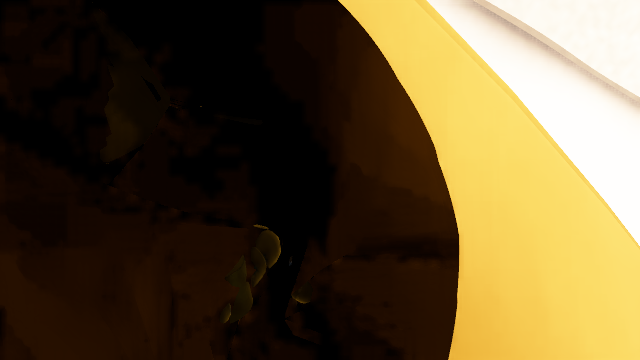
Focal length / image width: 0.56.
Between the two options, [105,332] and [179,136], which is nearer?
[105,332]

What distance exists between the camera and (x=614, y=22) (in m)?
0.077

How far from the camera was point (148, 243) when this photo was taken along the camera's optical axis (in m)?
0.059

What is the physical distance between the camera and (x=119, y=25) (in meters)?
0.077

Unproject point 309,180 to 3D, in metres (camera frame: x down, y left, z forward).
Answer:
(0.000, 0.001, 0.051)

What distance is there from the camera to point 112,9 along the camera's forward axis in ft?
0.242

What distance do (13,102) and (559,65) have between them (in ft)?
0.415

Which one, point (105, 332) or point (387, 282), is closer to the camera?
point (105, 332)

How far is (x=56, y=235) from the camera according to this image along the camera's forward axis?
42 mm

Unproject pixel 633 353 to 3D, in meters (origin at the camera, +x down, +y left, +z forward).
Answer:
(0.013, -0.023, 0.027)

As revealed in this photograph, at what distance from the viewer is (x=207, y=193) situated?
0.092 meters

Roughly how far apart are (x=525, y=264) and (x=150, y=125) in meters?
0.093

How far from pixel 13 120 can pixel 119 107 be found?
22 millimetres

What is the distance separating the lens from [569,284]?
0.077 feet

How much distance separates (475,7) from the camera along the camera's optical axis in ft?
0.267

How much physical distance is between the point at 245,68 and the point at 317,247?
0.105 ft

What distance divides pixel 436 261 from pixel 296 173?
44 millimetres

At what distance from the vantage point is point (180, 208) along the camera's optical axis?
0.091 metres

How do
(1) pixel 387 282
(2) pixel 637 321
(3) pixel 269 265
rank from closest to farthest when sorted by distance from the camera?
1. (2) pixel 637 321
2. (1) pixel 387 282
3. (3) pixel 269 265

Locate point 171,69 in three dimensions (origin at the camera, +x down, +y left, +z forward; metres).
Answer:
(-0.025, 0.033, 0.082)

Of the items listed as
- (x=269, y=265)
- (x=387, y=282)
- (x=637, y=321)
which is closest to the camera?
(x=637, y=321)

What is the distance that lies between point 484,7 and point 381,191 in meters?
0.063

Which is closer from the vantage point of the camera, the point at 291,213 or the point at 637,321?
the point at 637,321
